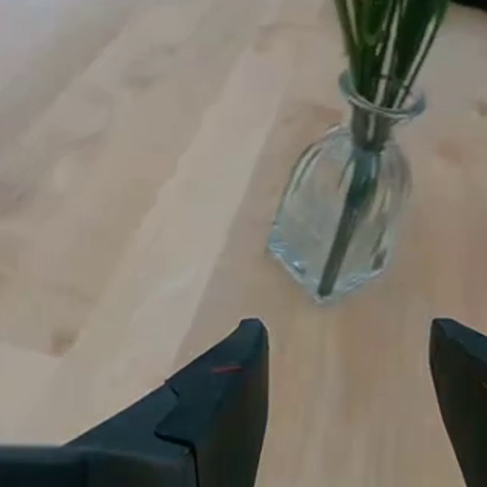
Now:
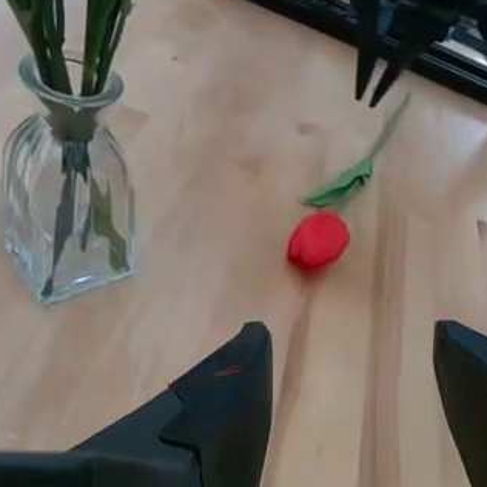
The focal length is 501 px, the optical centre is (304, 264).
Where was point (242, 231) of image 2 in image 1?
[461, 220]
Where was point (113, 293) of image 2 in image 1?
[371, 290]
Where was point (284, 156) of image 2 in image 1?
[472, 139]
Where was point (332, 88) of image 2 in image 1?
[486, 62]
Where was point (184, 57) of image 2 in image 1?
hidden
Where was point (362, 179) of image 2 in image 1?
out of view
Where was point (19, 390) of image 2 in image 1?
[326, 389]
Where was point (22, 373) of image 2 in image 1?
[323, 373]
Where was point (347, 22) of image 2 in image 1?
out of view
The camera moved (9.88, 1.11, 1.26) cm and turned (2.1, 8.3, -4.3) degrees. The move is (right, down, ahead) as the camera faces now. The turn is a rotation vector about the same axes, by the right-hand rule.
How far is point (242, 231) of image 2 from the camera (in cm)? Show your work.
Match in image 1: (461, 220)
Lens distortion: small
Without the rotation = (461, 220) rotated by (-2.1, -8.3, 4.3) degrees = (386, 248)
Parallax in x = 386 - 242 = 144 px
Pixels from centre = 386 - 304 = 82 px
Depth = (focal length · move right - pixels from centre · move ahead) / parallax = (501 · 9.88 - 82 · 1.26) / 144 = (4949.88 - 103.32) / 144 = 4846.56 / 144 = 33.7 cm
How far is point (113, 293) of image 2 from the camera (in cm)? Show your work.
Match in image 1: (371, 290)
Lens distortion: small
Without the rotation = (371, 290) rotated by (-2.1, -8.3, 4.3) degrees = (295, 310)
Parallax in x = 295 - 113 = 182 px
Pixels from centre = 295 - 304 = -9 px
Depth = (focal length · move right - pixels from centre · move ahead) / parallax = (501 · 9.88 - (-9) · 1.26) / 182 = (4949.88 - (-11.34)) / 182 = 4961.22 / 182 = 27.3 cm
